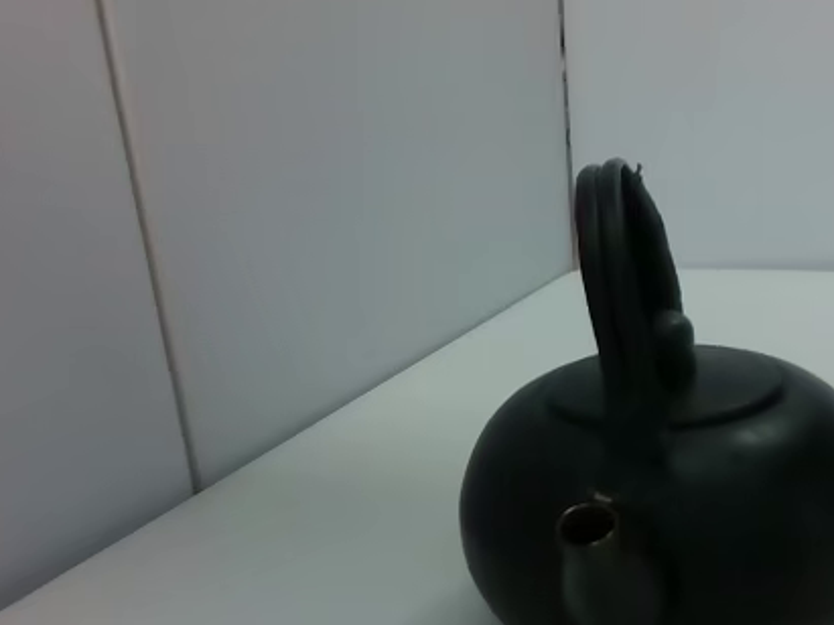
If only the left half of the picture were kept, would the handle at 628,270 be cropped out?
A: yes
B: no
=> A
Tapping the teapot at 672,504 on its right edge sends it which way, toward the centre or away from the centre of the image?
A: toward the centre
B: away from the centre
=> A
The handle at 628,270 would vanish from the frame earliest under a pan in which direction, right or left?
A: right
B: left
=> B
